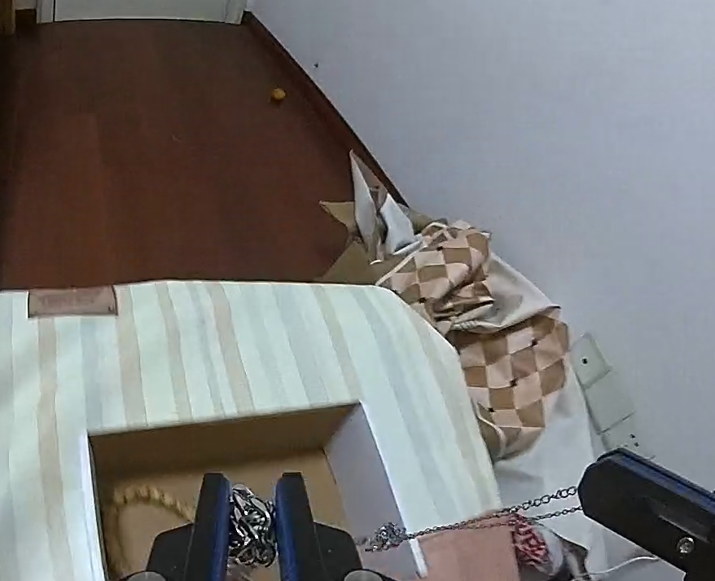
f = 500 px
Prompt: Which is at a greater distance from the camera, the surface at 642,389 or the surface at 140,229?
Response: The surface at 140,229.

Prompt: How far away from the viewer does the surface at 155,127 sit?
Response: Roughly 132.5 centimeters.

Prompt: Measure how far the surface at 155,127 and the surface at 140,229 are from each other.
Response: Roughly 45.4 centimeters.

